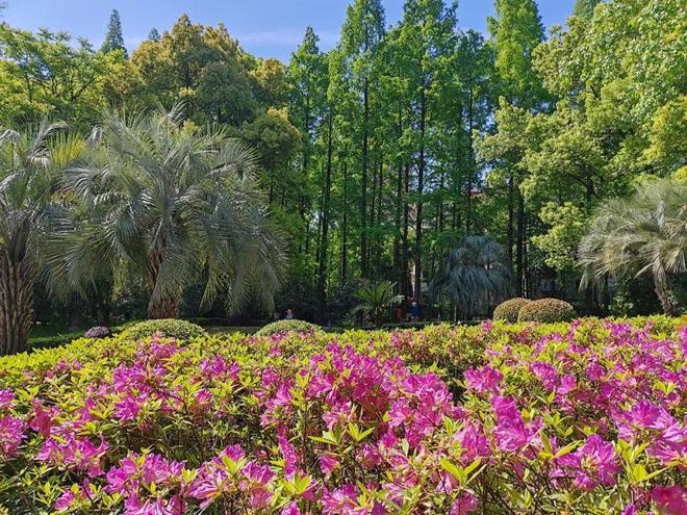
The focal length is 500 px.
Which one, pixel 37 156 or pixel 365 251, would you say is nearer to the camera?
pixel 37 156

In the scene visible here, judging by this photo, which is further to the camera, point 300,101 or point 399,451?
point 300,101

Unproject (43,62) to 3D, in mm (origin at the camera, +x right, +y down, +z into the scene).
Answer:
(-10713, -6944, 17750)

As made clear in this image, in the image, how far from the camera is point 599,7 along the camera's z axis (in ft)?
35.6

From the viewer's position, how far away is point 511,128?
19.3 meters

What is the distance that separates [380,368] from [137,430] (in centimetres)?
122

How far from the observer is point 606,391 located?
6.79ft

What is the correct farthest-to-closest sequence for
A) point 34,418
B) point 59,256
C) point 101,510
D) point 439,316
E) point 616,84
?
point 439,316, point 616,84, point 59,256, point 34,418, point 101,510

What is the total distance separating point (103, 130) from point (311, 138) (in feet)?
52.3

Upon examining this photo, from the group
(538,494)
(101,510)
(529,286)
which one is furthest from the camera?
(529,286)

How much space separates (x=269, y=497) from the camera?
48.7 inches

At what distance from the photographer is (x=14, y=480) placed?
166 cm

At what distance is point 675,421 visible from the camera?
1303mm

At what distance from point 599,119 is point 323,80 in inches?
516

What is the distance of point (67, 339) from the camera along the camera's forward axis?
11734mm

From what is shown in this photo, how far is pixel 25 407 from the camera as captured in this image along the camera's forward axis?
2662 mm

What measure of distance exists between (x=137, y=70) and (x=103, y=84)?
1430 millimetres

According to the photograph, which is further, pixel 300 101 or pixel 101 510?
pixel 300 101

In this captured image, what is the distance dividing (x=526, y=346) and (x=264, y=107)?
1973cm

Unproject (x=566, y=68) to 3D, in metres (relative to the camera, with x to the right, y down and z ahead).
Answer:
(5.23, -4.44, 11.66)

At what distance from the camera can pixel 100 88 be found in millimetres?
18750

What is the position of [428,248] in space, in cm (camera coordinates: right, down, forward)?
(380, -42, 2230)

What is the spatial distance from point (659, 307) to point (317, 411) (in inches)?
724
